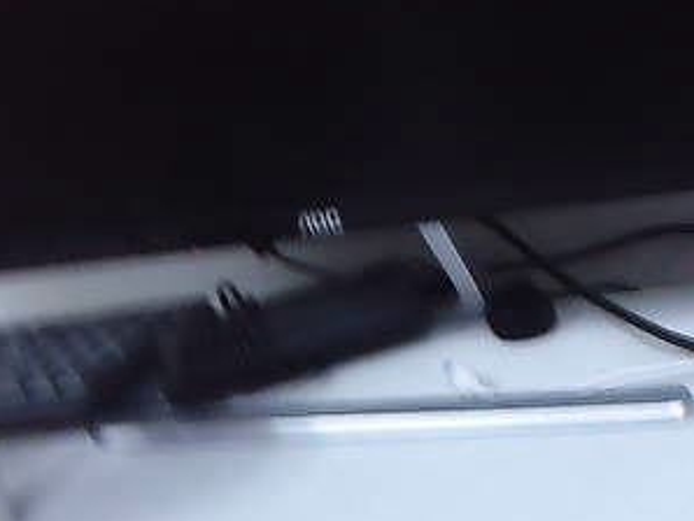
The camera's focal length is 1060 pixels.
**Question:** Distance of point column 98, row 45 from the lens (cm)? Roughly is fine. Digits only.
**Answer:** 53

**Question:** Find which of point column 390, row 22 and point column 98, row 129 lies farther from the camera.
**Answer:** point column 98, row 129

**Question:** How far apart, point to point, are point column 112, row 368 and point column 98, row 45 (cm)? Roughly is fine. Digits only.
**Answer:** 17

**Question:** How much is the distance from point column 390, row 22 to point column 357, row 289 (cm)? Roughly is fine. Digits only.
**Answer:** 17

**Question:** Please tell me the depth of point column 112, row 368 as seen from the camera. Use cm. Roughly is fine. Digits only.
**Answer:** 59

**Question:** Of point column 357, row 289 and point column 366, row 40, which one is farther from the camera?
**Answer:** point column 357, row 289

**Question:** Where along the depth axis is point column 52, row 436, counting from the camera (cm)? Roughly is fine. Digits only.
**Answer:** 59

